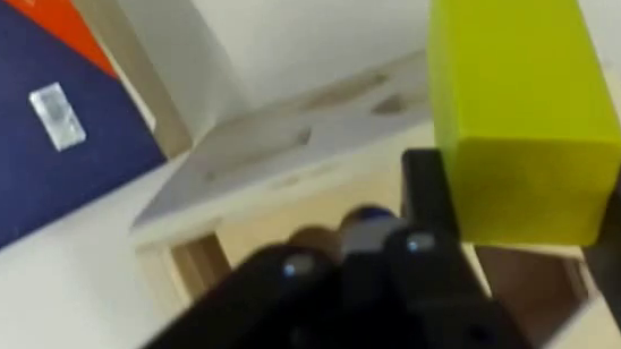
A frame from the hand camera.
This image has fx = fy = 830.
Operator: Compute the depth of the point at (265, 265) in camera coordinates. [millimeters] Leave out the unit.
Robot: 120
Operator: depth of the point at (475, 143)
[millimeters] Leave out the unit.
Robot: 141
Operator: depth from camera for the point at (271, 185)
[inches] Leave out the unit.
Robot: 10.2
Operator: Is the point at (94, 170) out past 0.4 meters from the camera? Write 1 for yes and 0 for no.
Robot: 0
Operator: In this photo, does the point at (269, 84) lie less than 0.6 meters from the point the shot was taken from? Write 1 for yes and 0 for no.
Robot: 1
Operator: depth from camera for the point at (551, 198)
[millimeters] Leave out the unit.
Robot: 147
